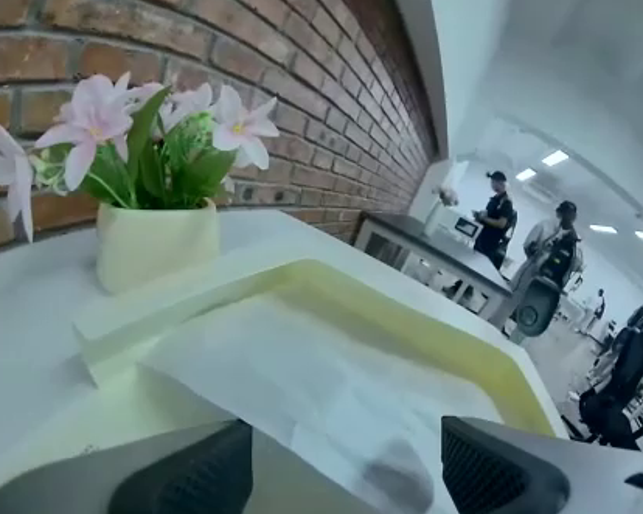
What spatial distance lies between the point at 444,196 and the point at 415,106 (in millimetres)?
534

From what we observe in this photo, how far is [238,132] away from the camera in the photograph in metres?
0.18

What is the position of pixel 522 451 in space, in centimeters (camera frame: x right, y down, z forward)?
(5.4, 5.0, 3.5)

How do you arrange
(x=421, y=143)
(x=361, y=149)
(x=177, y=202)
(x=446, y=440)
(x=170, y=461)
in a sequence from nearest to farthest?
(x=170, y=461), (x=446, y=440), (x=177, y=202), (x=361, y=149), (x=421, y=143)

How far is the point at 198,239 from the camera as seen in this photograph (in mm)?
217

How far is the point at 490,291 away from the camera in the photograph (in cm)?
92.1

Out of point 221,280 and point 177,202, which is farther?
point 177,202

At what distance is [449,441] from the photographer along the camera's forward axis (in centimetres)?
6.2

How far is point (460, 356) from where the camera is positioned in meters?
0.19

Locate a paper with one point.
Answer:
(297, 393)

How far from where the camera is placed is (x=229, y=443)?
0.06 m

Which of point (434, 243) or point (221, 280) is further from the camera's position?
point (434, 243)

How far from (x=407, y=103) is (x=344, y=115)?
1.935 feet

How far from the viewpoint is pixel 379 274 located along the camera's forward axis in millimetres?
455

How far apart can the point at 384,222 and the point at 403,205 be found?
1075mm

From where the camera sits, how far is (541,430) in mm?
103

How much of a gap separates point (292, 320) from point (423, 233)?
129.8 cm

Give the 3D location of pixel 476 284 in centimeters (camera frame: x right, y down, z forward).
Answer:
(72.6, 11.0, 95.9)
